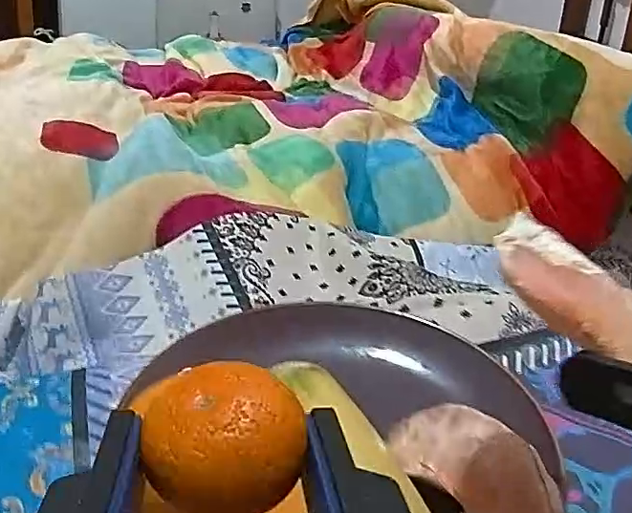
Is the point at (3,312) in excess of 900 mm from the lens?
No.
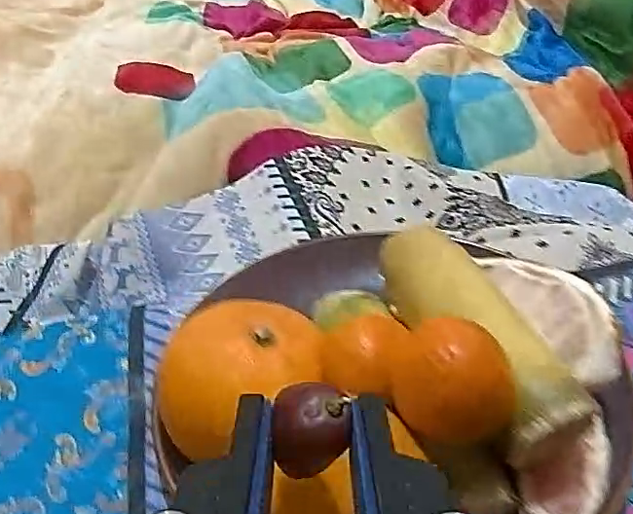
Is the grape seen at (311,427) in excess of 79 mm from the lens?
Yes.
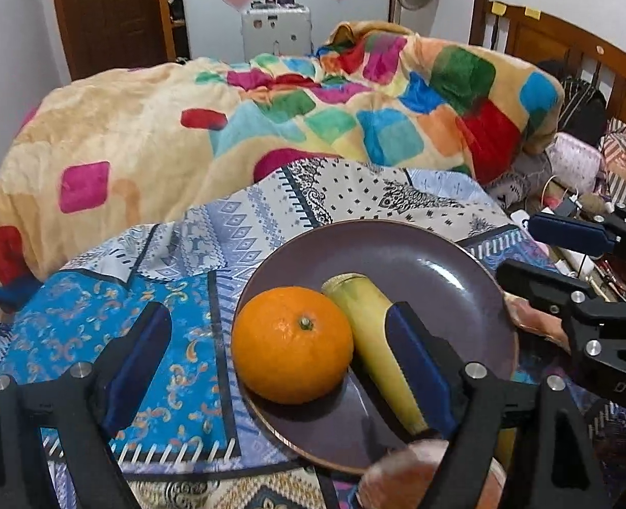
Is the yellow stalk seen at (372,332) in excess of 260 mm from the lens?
No.
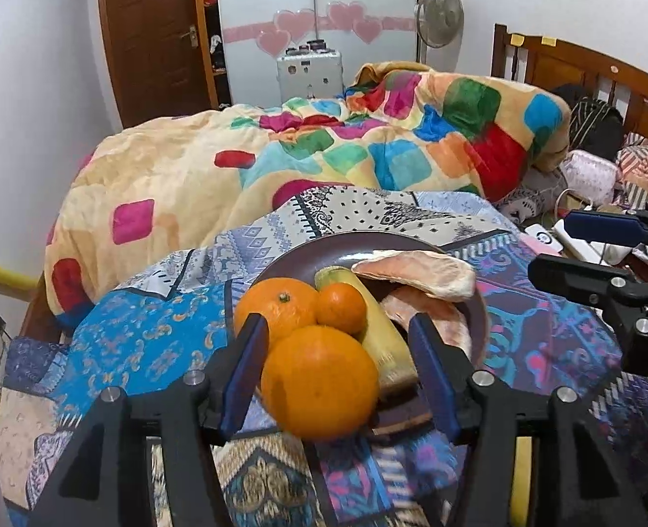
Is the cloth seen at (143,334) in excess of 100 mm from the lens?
Yes.
